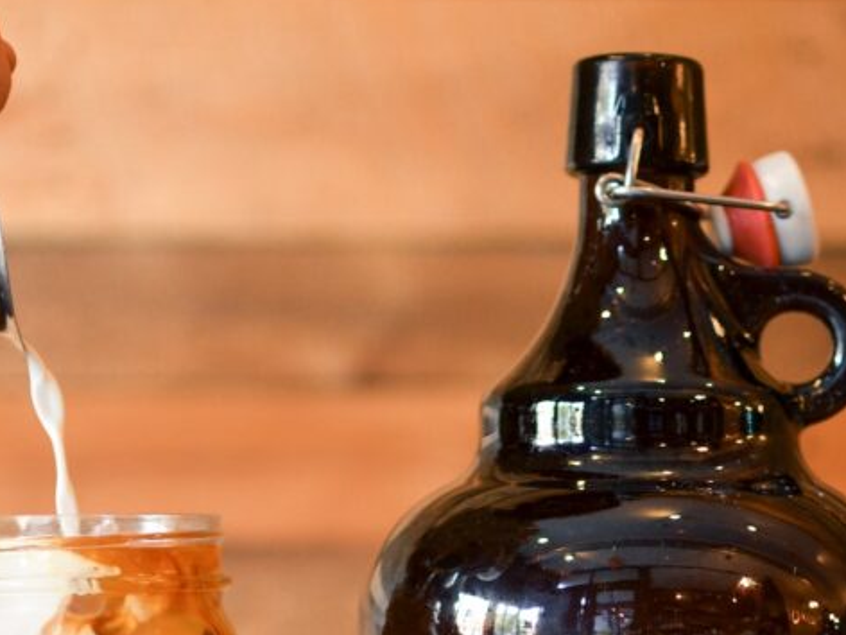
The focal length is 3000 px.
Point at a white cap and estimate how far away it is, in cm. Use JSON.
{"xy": [784, 228], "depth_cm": 86.0}
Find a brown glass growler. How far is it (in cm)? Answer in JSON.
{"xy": [647, 628], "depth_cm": 77.5}
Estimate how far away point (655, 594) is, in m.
0.776
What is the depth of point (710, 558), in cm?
78.0
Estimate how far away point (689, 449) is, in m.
0.814
